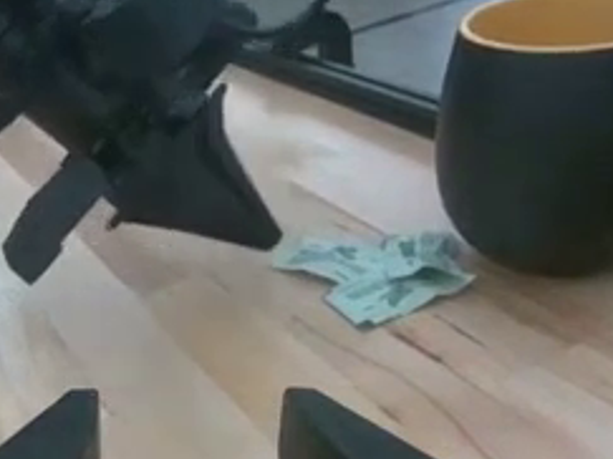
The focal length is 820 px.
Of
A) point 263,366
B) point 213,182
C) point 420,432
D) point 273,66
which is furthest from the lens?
point 273,66

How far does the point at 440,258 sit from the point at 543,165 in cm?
7.7

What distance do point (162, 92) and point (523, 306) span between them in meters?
0.181

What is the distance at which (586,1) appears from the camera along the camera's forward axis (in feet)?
1.320

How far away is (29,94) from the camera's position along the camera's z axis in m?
0.351

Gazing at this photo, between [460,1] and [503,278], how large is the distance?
339.9 centimetres

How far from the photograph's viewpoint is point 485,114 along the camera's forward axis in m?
0.361

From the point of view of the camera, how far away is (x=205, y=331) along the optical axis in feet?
1.235

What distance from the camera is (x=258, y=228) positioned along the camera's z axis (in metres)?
0.392

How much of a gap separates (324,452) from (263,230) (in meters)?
0.306

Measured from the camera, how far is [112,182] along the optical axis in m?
0.354

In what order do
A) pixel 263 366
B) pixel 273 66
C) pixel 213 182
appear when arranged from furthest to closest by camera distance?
1. pixel 273 66
2. pixel 213 182
3. pixel 263 366

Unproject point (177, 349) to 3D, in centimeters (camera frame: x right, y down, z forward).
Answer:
(-5.8, 5.4, 36.6)

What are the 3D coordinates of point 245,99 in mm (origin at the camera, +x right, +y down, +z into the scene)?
(-50, -100, 649)

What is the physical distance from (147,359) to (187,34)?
0.464 feet

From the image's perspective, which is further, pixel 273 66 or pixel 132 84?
pixel 273 66

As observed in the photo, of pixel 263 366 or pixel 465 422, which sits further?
pixel 263 366

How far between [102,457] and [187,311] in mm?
103

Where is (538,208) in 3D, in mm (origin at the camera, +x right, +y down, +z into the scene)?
(91, -8, 364)

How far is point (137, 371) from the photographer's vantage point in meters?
0.351

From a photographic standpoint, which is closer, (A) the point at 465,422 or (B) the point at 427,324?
(A) the point at 465,422

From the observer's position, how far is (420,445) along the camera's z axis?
1.003 feet

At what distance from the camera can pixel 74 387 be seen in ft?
1.130
